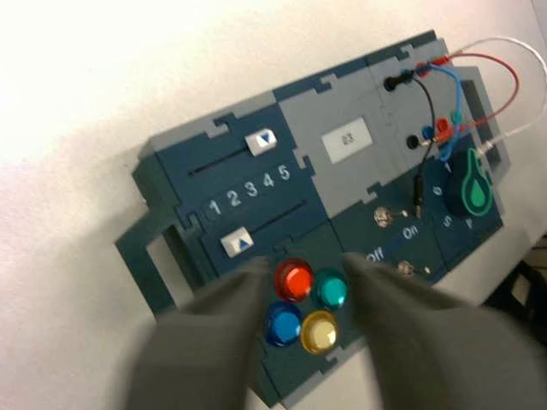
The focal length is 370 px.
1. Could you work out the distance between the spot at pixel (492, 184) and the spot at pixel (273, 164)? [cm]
About 26.8 cm.
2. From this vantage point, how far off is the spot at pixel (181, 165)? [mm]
About 257 mm.
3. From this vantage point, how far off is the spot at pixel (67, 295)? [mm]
About 272 mm.
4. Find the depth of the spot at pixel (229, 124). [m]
About 0.273 m.
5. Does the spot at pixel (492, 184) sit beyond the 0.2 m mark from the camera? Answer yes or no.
Yes.
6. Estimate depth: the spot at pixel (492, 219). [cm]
About 39.5 cm.
